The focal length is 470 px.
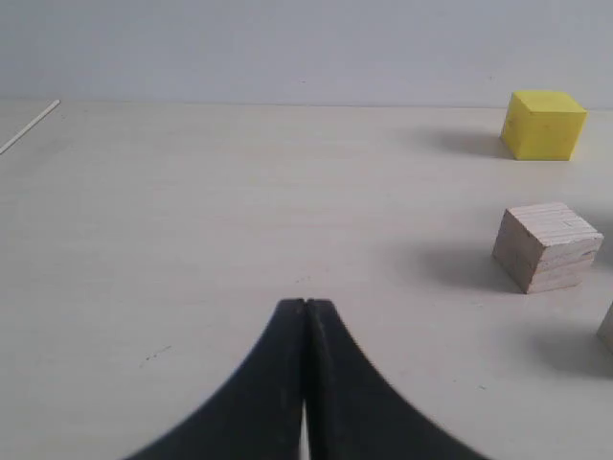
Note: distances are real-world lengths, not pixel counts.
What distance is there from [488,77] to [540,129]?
0.15m

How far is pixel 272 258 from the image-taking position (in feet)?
1.32

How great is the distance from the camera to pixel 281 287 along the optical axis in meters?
0.37

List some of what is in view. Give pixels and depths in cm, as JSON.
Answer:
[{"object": "plywood cube", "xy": [546, 247], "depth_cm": 34.0}, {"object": "yellow cube", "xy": [542, 125], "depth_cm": 51.1}]

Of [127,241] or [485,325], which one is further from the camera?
[127,241]

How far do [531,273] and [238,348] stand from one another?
0.22 m

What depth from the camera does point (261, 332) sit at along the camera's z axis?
0.34 m

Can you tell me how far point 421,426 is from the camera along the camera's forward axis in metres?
0.07

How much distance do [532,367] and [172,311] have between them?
25.3 centimetres

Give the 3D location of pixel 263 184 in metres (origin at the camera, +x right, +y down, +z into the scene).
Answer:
(-0.043, -0.025, 0.498)

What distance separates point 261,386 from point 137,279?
1.086ft

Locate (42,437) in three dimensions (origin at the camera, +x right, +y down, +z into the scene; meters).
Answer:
(-0.151, 0.132, 0.275)

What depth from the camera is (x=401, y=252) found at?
1.341 feet

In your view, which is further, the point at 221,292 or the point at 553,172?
the point at 553,172

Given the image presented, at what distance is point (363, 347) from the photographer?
327 mm

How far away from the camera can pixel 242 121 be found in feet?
2.05

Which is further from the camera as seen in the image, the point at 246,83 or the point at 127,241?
the point at 246,83

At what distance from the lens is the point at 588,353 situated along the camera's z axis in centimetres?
32.5
